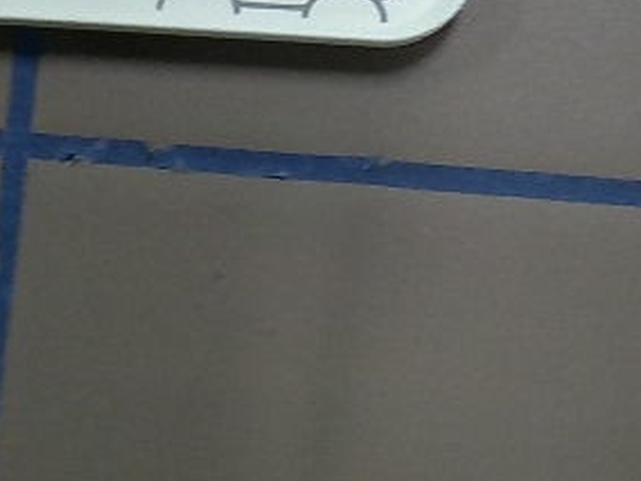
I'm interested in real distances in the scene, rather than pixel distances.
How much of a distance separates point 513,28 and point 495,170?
0.054 meters

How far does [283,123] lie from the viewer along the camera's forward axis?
0.384m

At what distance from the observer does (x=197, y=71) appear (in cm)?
38.8

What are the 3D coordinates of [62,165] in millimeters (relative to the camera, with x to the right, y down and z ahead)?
(-96, -28, 383)

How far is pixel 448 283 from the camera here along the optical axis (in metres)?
0.375

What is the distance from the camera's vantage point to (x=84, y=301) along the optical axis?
1.233 feet

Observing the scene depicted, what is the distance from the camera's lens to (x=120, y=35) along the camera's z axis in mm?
390

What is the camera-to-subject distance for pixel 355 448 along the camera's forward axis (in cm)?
36.7

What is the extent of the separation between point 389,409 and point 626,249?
0.334ft

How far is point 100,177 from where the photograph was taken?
15.06 inches

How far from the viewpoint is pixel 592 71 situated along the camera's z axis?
1.263 ft

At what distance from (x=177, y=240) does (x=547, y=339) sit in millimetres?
137

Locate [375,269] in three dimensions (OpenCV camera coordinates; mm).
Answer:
(20, 11, 376)

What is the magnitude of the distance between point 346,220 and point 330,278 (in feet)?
0.073

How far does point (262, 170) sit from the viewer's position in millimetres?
382

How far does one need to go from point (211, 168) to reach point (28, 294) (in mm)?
81

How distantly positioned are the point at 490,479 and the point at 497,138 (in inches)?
4.79

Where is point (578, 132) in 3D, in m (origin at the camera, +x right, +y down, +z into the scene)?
(0.093, -0.039, 0.382)
